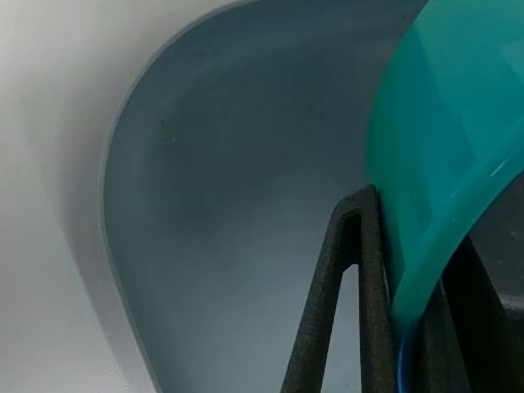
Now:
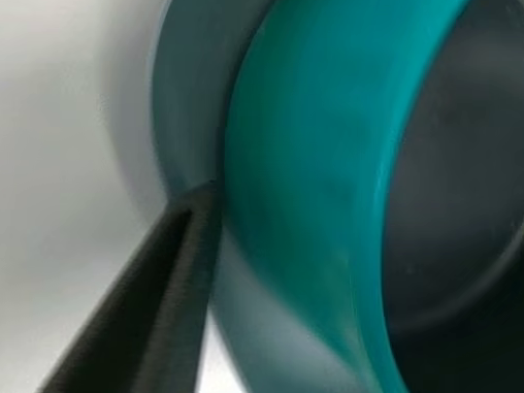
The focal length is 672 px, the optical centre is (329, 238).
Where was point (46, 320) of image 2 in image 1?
out of view
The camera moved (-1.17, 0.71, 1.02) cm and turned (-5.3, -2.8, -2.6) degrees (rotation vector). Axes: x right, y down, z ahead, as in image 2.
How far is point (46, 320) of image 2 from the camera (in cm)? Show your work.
Same point in image 1: out of view, so can't triangulate
Depth ≈ 15.0 cm
